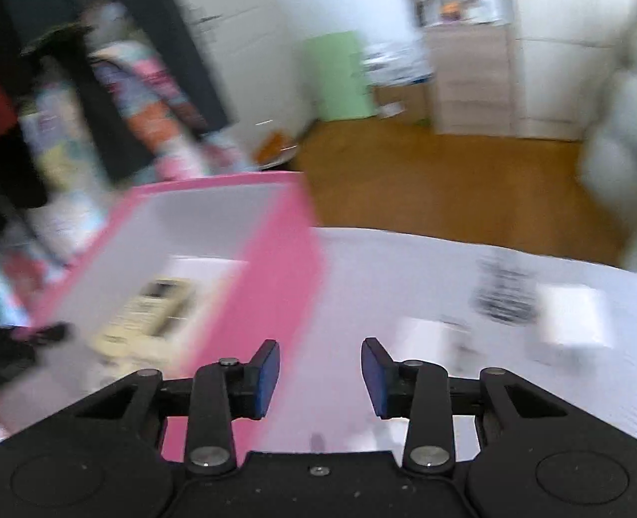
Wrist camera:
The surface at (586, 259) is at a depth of 107 cm.
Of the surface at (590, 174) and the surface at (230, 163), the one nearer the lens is the surface at (590, 174).
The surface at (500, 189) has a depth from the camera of 146 cm.
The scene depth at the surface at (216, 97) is 87 cm.
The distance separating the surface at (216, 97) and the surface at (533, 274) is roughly 85 cm.
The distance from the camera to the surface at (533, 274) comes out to 29 cm.
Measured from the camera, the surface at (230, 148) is 119 cm away.
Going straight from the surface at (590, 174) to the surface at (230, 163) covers 110 cm.
